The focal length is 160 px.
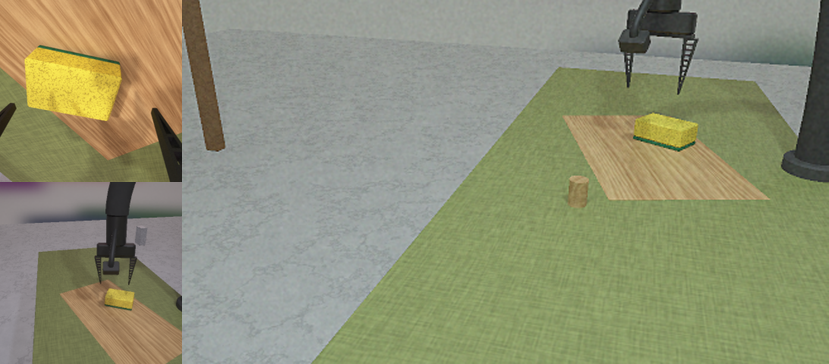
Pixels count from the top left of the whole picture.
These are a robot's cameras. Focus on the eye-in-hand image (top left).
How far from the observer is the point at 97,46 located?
0.555 ft

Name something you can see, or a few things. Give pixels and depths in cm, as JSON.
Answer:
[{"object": "sponge", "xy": [71, 82], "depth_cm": 15.4}]

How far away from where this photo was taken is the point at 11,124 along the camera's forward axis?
9.89 inches

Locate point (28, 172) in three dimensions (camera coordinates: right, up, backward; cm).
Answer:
(-12.4, -16.2, -33.0)

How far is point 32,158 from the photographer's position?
0.982 ft

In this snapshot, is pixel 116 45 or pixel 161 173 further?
pixel 161 173

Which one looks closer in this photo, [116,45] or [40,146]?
[116,45]

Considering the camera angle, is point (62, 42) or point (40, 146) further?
point (40, 146)

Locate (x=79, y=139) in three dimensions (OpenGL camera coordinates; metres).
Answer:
(-0.017, -0.076, -0.258)

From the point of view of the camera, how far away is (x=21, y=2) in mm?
153

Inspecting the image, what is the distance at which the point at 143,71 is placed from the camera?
180mm

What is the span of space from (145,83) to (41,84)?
116 mm

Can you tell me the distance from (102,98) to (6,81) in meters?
0.125

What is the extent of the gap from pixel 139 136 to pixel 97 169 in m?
0.116

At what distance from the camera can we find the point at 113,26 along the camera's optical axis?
0.513ft

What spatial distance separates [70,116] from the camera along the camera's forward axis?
9.08 inches

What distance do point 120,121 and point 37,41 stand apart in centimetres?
14.7

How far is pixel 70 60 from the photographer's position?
15.8cm
